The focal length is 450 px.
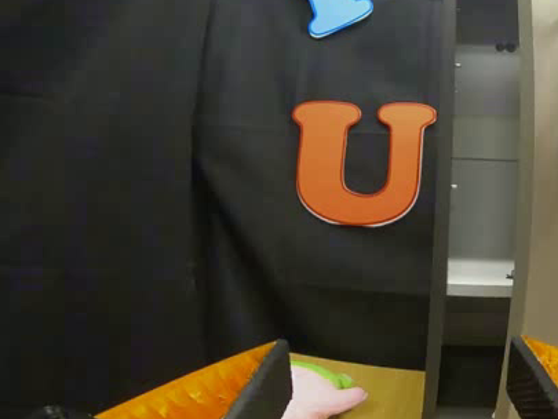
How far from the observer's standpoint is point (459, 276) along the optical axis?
475mm

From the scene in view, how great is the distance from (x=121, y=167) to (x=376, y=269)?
63.9 centimetres

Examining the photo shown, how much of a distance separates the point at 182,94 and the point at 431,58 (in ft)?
2.056

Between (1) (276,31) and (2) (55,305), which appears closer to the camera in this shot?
(2) (55,305)

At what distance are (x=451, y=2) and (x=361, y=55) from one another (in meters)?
0.618

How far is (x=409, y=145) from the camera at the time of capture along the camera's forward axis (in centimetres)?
93.5

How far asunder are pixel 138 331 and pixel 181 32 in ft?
2.772

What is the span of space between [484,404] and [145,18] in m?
1.111

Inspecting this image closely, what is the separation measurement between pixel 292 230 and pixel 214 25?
651 mm

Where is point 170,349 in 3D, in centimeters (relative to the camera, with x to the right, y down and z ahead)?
(-30.5, 41.6, 109.7)

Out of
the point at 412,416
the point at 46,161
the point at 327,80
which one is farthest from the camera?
the point at 327,80

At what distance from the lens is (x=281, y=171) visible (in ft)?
3.525

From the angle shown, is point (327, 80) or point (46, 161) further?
point (327, 80)

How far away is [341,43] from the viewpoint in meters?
1.027

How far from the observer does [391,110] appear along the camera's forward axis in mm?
957

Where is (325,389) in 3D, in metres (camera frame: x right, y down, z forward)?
(0.056, 0.334, 0.668)

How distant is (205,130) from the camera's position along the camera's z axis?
3.681 ft

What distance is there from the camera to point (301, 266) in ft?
3.478

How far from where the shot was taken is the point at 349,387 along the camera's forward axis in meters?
0.715

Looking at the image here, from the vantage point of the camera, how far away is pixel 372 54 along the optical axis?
993 mm

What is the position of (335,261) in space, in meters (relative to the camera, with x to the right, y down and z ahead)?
(0.127, 0.138, 1.020)

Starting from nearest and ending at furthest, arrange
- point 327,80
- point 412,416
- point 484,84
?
point 484,84
point 412,416
point 327,80

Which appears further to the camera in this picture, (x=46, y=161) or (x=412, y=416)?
(x=46, y=161)
